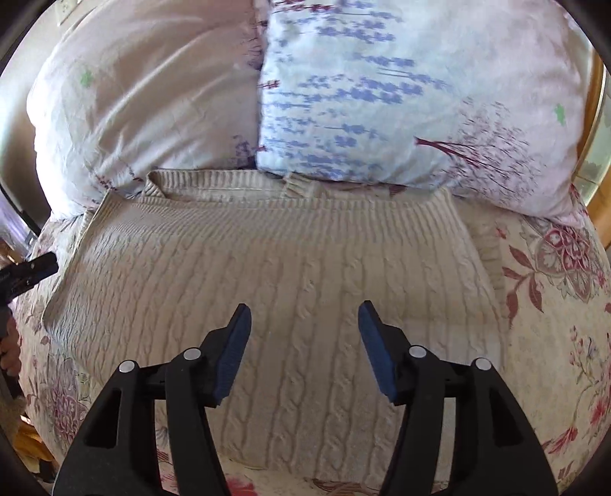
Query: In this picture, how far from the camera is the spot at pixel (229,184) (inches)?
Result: I'd say 9.2 inches.
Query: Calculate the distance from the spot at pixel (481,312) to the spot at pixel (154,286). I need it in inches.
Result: Best guess: 9.4 inches.
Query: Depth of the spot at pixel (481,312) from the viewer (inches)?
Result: About 4.6 inches.
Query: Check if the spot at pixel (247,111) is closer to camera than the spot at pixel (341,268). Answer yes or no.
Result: No
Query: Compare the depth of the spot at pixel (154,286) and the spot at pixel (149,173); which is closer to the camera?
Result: The spot at pixel (154,286) is closer to the camera.
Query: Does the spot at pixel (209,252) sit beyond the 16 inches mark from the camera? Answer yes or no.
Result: No
